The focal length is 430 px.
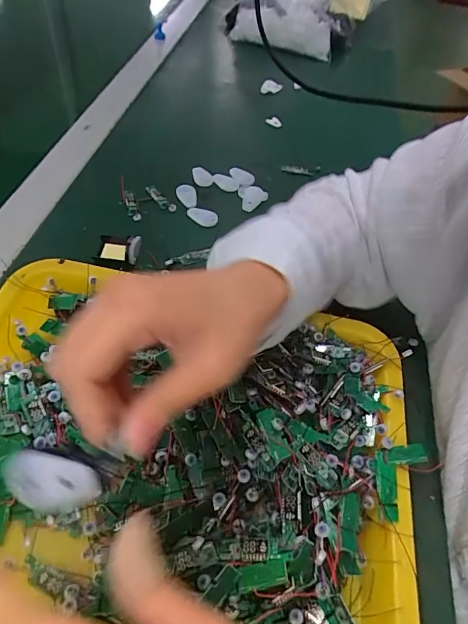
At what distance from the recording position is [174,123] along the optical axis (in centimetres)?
72.6

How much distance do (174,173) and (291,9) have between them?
346mm

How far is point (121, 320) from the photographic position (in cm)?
16.7

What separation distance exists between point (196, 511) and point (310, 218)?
21.0cm

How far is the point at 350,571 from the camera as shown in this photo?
0.25 m

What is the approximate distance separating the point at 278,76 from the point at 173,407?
0.68 metres

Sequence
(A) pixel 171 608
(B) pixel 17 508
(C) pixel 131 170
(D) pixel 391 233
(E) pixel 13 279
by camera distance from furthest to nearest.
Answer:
(C) pixel 131 170, (E) pixel 13 279, (D) pixel 391 233, (B) pixel 17 508, (A) pixel 171 608

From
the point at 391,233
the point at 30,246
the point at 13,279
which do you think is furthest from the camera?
the point at 30,246

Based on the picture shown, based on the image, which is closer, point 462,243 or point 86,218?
point 462,243

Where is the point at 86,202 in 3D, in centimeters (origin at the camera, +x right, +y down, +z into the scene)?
(-15.7, -11.7, 45.7)

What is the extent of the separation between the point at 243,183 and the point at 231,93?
0.858ft

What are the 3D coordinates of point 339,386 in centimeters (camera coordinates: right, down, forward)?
(7.8, 5.5, 31.4)

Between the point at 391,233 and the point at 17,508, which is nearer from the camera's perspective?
the point at 17,508

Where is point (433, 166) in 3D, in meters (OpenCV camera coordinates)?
(0.130, -0.095, 0.279)

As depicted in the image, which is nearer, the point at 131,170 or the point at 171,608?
the point at 171,608

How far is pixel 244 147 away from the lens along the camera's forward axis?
78.9 centimetres

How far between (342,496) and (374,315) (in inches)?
7.04

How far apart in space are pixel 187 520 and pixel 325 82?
2.670 ft

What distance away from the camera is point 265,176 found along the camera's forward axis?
55.9cm

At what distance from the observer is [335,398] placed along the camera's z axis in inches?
12.23

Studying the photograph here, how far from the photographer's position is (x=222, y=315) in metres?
0.19

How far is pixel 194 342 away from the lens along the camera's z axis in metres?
0.18

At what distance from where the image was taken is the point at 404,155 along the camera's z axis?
0.30 metres
